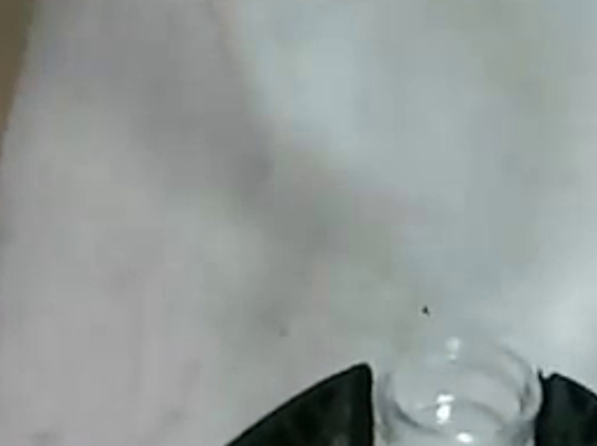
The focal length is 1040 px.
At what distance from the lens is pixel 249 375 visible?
15.6 cm

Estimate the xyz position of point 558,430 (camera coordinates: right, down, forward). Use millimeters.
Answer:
(30, 24, 119)

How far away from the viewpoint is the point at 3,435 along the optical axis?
17.6 cm

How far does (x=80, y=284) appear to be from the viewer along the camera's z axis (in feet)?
0.510

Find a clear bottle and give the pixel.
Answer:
(458, 400)

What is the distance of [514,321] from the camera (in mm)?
140

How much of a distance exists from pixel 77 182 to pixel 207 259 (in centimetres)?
1.9

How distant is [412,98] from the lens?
0.129m

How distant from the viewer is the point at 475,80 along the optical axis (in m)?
0.126

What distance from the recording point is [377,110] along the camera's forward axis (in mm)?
131

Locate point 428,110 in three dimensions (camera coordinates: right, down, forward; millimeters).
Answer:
(16, -14, 129)

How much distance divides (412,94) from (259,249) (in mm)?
32

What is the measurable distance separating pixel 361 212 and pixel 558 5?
0.037 meters

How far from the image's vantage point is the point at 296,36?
12.9cm
